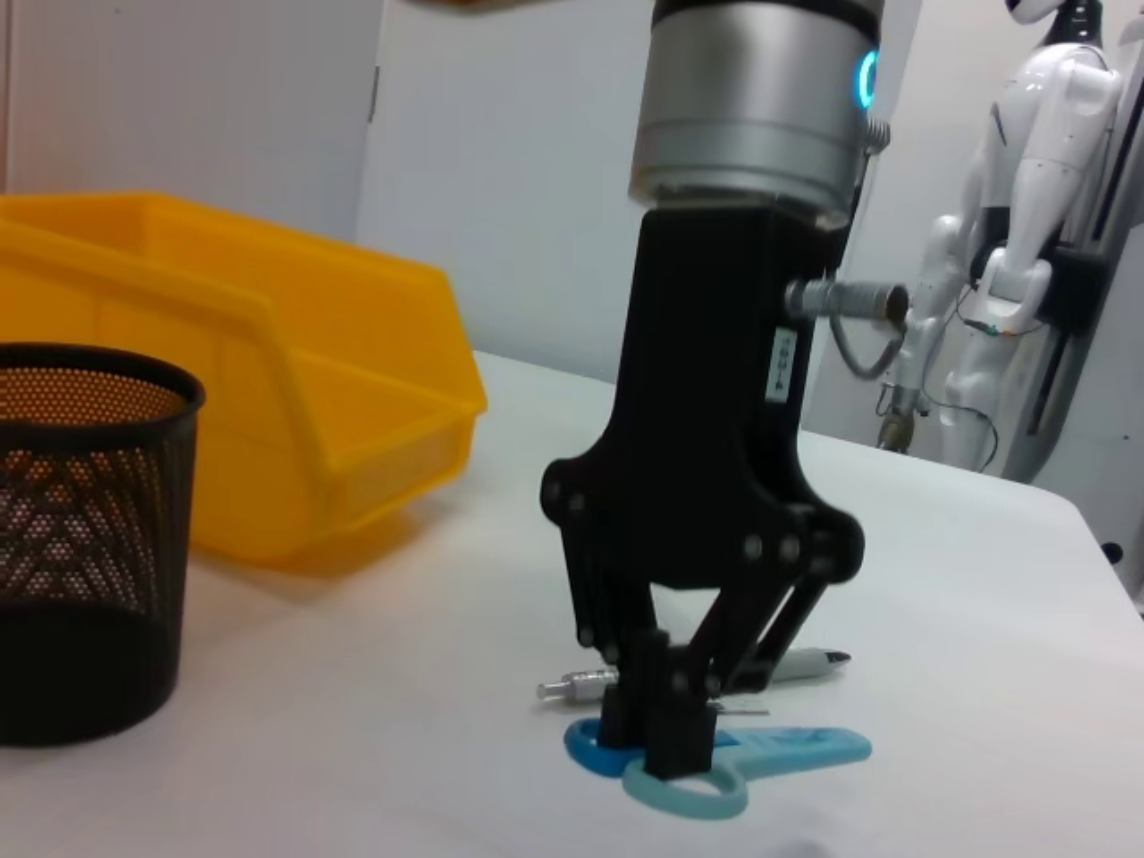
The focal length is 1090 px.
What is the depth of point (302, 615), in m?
0.436
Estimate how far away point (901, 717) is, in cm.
44.6
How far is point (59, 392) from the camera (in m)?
0.372
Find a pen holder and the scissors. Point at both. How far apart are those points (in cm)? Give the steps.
Pen holder: at (81, 538), depth ~ 31.8 cm
Scissors: at (787, 753), depth ~ 34.7 cm
Gap across the image ~ 22.2 cm
Depth gap = 34.7 - 31.8 = 2.9 cm
Straight-line distance = sqrt(gap across the image**2 + depth gap**2) = sqrt(22.2**2 + 2.9**2) = 22.4 cm
